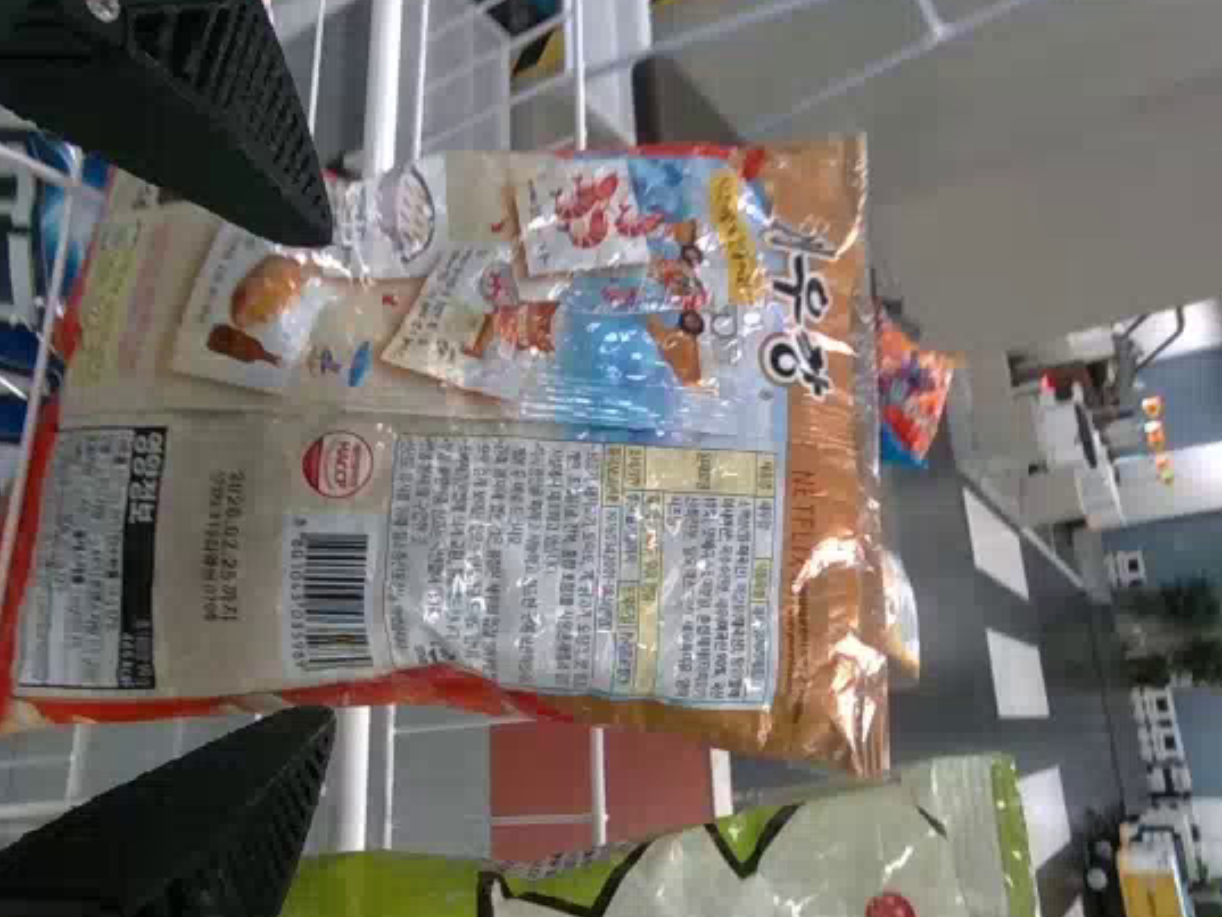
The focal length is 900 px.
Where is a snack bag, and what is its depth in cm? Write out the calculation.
Location: (331, 540)
Edges: (37, 457), (874, 457)
Apparent span = 874 - 37 = 837 px
Physical span ~ 20.3 cm
Distance = focal length * physical span / apparent span = 900 * 20.3 / 837 = 21.8 cm
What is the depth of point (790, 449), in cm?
21.5
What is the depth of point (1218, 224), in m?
1.562
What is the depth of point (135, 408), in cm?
20.6
